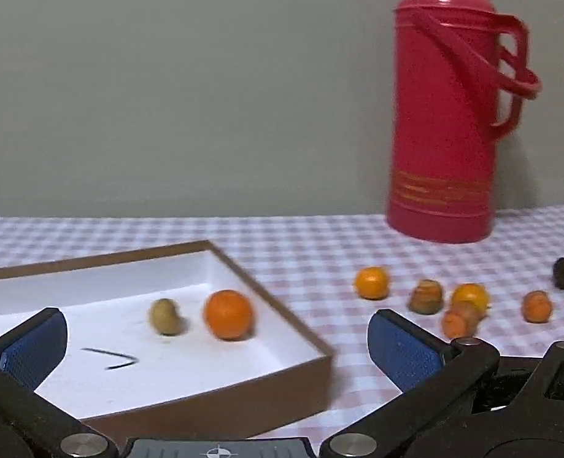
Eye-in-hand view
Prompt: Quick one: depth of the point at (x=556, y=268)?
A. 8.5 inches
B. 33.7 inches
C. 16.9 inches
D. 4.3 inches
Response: C

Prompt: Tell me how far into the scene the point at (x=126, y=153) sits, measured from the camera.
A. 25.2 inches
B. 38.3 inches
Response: A

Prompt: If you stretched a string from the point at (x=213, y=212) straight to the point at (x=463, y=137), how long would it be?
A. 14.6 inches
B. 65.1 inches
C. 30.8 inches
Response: A

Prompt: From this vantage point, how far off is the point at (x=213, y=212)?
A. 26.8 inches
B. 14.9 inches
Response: A

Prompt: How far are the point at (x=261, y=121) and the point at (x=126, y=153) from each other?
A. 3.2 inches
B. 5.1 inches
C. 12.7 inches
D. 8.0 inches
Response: D

